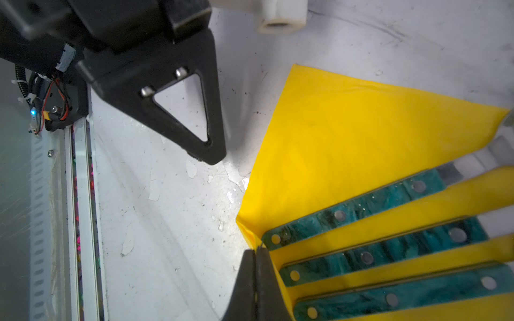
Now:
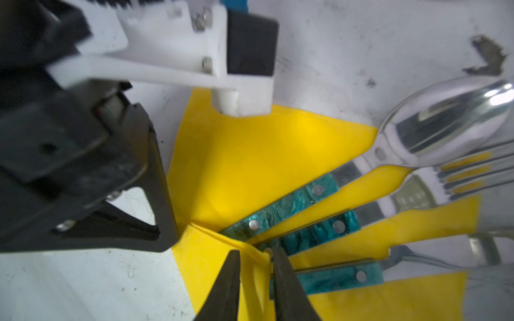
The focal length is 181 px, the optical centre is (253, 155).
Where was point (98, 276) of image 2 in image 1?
[191, 224]
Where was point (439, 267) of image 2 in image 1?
out of view
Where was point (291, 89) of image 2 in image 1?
[404, 66]
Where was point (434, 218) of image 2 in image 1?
out of view
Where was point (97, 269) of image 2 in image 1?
[190, 218]
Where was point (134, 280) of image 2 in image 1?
[222, 234]
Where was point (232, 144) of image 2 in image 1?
[331, 119]
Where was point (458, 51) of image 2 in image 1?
out of view
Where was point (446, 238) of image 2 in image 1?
out of view
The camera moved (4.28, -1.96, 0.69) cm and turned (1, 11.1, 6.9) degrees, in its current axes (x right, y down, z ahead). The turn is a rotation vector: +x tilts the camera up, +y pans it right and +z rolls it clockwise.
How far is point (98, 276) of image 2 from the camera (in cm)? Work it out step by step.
Same point in image 1: (191, 224)
Lens distortion: small, but non-square pixels can throw off triangulation
Depth ≈ 13.9 cm
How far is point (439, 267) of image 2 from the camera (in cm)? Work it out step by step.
Same point in image 1: out of view, so can't triangulate
Depth ≈ 10.6 cm
